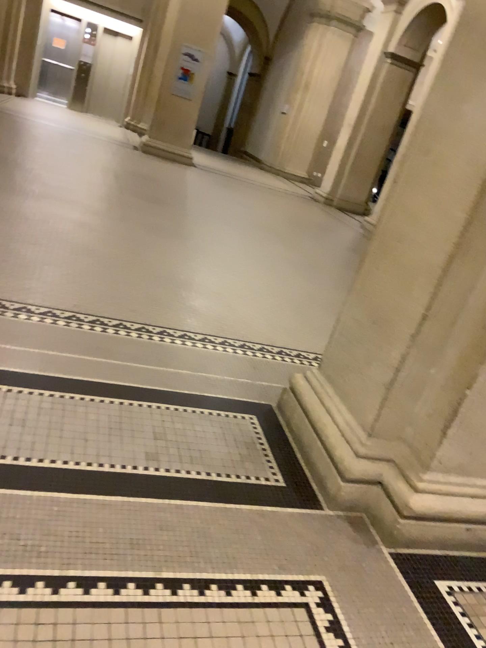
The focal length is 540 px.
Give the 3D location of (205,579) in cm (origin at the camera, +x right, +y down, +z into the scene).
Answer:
(-11, 76, 156)

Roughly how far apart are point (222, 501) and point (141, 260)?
104 inches

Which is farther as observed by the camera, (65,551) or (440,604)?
(440,604)

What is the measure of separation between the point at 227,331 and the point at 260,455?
124 centimetres

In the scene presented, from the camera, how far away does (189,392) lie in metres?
2.55

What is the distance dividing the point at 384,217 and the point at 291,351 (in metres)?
1.31

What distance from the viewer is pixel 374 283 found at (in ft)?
7.07

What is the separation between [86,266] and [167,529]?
2.44m

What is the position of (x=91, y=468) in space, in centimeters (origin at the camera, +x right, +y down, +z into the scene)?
(-52, 52, 186)

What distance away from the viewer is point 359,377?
2164 mm

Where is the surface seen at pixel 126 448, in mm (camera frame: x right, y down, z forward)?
(-435, 493, 2027)

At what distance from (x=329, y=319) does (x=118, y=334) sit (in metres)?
1.89

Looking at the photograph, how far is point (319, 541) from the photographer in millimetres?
1853

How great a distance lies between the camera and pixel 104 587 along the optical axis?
1.44 m

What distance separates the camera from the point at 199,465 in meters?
2.07

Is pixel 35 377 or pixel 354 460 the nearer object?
pixel 354 460

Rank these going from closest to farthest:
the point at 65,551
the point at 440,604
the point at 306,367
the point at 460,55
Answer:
the point at 65,551 → the point at 440,604 → the point at 460,55 → the point at 306,367

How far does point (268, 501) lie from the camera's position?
1.98 m

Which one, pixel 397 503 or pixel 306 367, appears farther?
pixel 306 367

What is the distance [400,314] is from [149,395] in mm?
1144

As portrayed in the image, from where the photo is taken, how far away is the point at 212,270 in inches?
176

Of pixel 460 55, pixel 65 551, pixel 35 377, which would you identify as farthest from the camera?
pixel 35 377

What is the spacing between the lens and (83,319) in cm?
295
